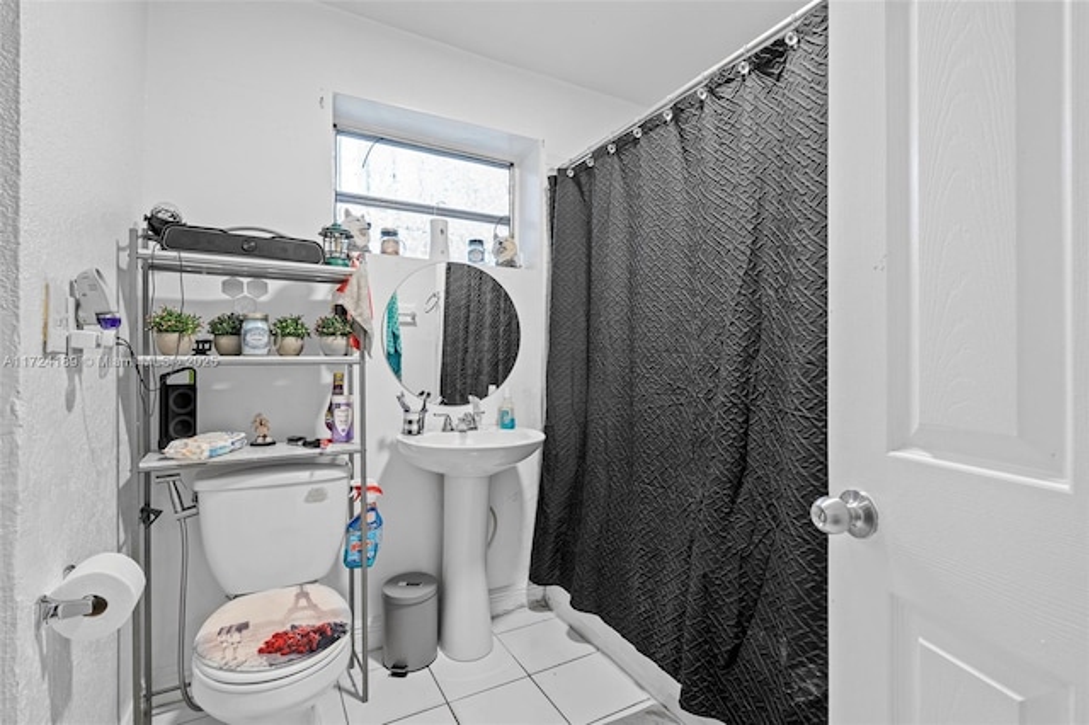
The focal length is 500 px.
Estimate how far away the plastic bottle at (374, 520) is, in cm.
182.4
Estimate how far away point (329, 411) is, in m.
1.824
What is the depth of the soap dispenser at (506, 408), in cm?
225.2
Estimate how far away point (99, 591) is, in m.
0.874
